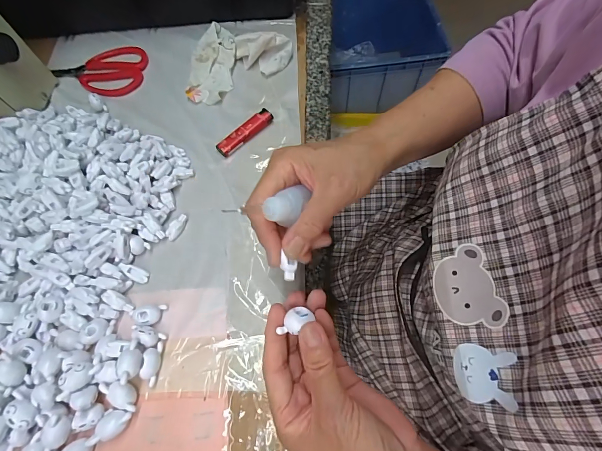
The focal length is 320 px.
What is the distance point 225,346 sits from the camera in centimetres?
28.2

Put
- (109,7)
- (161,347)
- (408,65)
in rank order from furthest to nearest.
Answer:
(408,65), (109,7), (161,347)

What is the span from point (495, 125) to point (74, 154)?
372 mm

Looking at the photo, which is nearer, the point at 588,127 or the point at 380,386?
the point at 588,127

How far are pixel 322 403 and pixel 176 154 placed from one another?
0.30 meters

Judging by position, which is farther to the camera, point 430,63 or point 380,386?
point 430,63

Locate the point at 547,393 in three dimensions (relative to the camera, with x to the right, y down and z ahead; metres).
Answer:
(0.116, 0.079, 0.150)

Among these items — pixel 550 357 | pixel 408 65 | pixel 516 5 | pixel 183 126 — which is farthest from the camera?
pixel 516 5

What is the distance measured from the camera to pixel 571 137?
0.587ft

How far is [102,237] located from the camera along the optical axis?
30.4cm

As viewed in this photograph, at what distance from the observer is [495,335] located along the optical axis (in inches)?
7.38

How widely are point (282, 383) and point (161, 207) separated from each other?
0.723 feet

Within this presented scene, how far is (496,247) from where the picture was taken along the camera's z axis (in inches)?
7.89

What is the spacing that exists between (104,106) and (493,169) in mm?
445

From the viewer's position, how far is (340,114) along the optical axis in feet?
4.06

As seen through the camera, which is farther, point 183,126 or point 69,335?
point 183,126

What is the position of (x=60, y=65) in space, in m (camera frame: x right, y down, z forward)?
(-0.371, -0.247, 0.492)

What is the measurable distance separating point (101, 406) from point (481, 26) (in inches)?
85.63

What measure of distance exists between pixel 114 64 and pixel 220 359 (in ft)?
1.39

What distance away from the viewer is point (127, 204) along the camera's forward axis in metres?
0.33

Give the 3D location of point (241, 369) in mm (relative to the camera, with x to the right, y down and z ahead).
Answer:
(-51, 123, 274)

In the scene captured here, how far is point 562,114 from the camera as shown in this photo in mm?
179

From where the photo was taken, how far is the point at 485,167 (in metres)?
0.21
